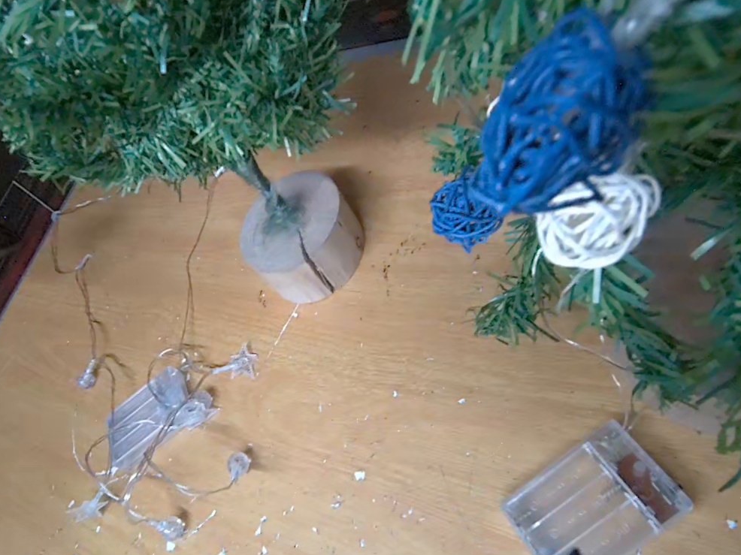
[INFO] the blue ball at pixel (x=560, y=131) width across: 2.2 cm
